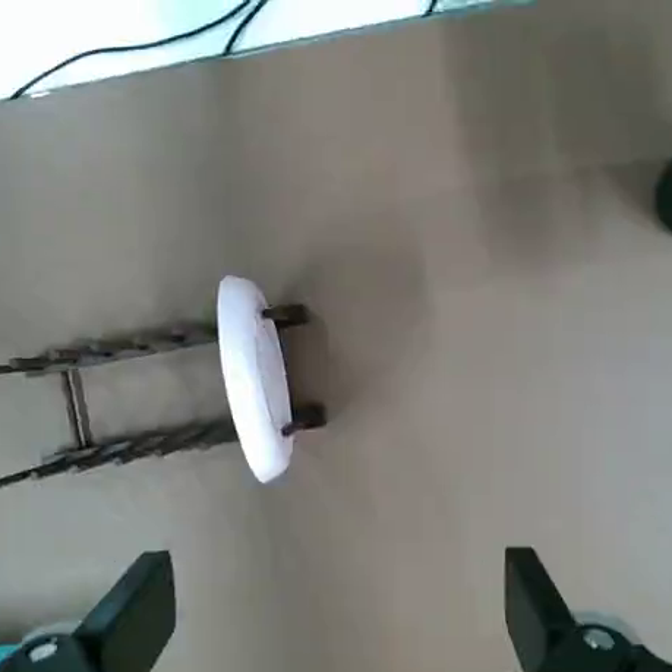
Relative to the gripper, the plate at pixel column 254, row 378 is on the left.
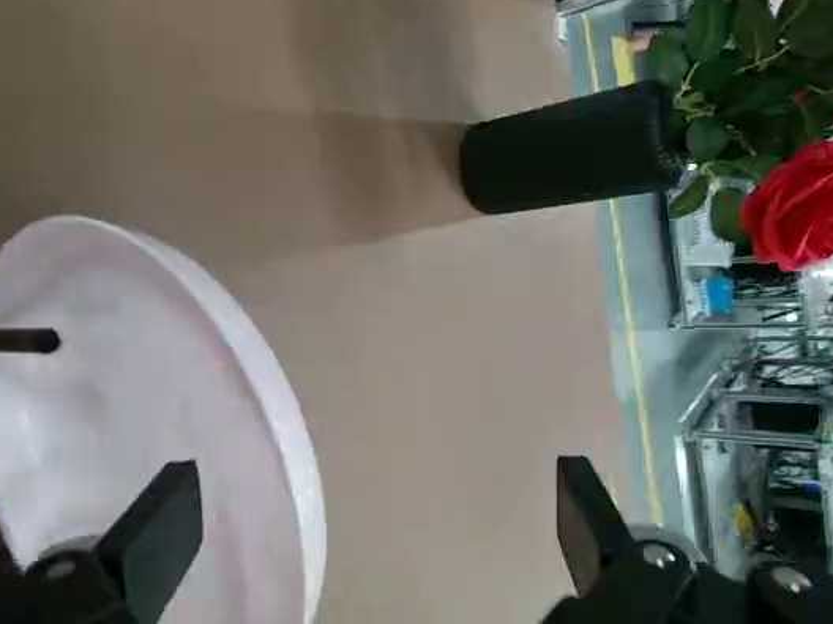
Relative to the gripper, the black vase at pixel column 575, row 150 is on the right.
